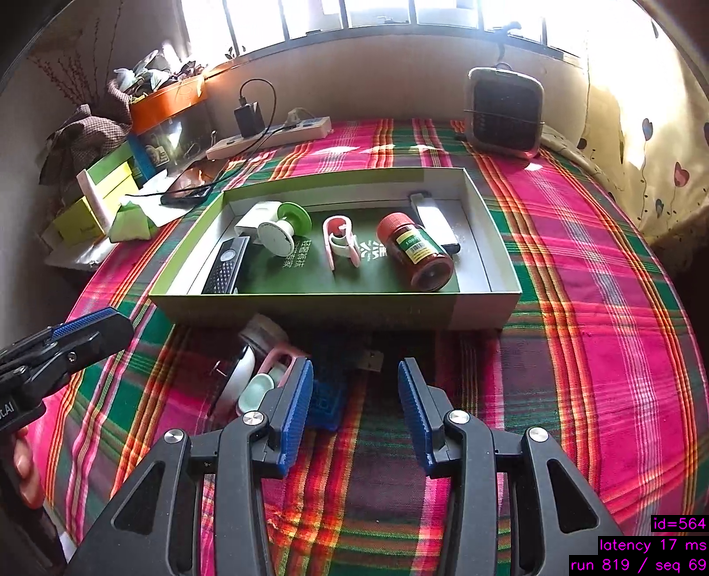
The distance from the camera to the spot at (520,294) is 124 mm.
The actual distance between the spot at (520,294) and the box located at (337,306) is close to 98 mm.
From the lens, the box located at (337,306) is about 143 mm away.
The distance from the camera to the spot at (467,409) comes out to 125 mm.
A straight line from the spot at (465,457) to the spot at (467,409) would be 73 mm long.
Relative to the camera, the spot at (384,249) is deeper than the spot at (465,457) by 146 mm.
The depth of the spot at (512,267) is 135 mm.
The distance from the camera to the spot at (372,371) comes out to 148 mm.
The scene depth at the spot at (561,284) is 165 mm.
